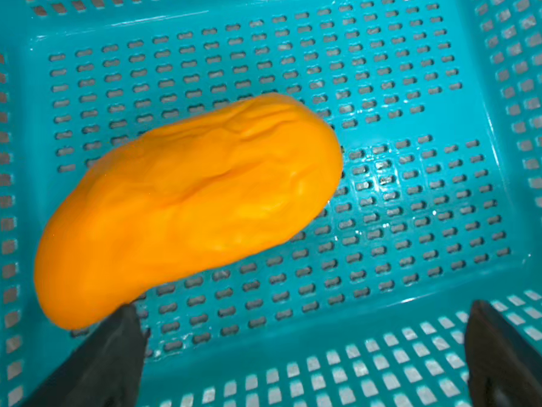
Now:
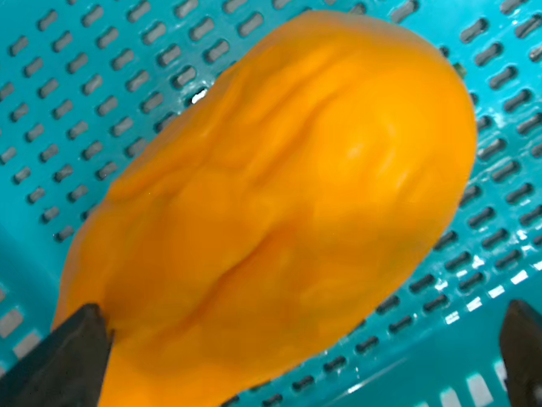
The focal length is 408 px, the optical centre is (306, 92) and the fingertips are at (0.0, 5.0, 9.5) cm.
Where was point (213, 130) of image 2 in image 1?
[231, 116]
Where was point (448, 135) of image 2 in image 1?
[325, 162]
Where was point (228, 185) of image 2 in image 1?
[229, 137]
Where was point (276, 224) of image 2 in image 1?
[244, 161]
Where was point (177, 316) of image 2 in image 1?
[168, 195]
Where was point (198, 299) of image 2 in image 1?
[187, 188]
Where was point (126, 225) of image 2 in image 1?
[160, 144]
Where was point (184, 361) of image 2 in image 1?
[150, 233]
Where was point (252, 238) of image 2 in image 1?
[231, 163]
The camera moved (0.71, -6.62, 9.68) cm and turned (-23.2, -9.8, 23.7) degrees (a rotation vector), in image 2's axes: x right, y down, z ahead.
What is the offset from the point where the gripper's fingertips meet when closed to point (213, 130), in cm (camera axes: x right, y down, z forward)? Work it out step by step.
In image 1: (231, 116)
Lens distortion: small
With the camera's turn undone = (231, 116) rotated by (23.2, 9.8, -23.7) degrees = (280, -34)
Disparity in y = -34 - 130 = -164 px
Pixels from centre = -34 - 92 = -126 px
Depth = (focal length * move down - pixels from centre * move ahead) / disparity = (408 * (-6.62) - (-126) * 9.68) / (-164) = (-2700.96 - (-1219.68)) / (-164) = -1481.28 / (-164) = 9.0 cm
Right of the camera = (x - centre x) * depth / focal length = (213 - 306) * 9.0 / 408 = -2.1 cm
Down from the camera = (y - centre y) * depth / focal length = (130 - 92) * 9.0 / 408 = 0.8 cm
From the fingertips = (right, down, depth) - fingertips = (-2.1, 0.8, 9.0) - (0.0, 5.0, 9.5) = (-2.1, -4.2, -0.5) cm
If I closed now, would that point be between the fingertips? no
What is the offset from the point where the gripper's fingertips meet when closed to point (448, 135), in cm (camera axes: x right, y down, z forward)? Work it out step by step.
In image 1: (325, 162)
Lens distortion: small
With the camera's turn undone = (325, 162) rotated by (23.2, 9.8, -23.7) degrees = (389, -31)
Disparity in y = -31 - 135 = -166 px
Pixels from centre = -31 - 92 = -123 px
Depth = (focal length * move down - pixels from centre * move ahead) / disparity = (408 * (-6.62) - (-123) * 9.68) / (-166) = (-2700.96 - (-1190.64)) / (-166) = -1510.32 / (-166) = 9.1 cm
Right of the camera = (x - centre x) * depth / focal length = (448 - 306) * 9.1 / 408 = 3.2 cm
Down from the camera = (y - centre y) * depth / focal length = (135 - 92) * 9.1 / 408 = 1.0 cm
From the fingertips = (right, down, depth) - fingertips = (3.2, 1.0, 9.1) - (0.0, 5.0, 9.5) = (3.2, -4.0, -0.4) cm
If I closed now, would that point be between the fingertips? no
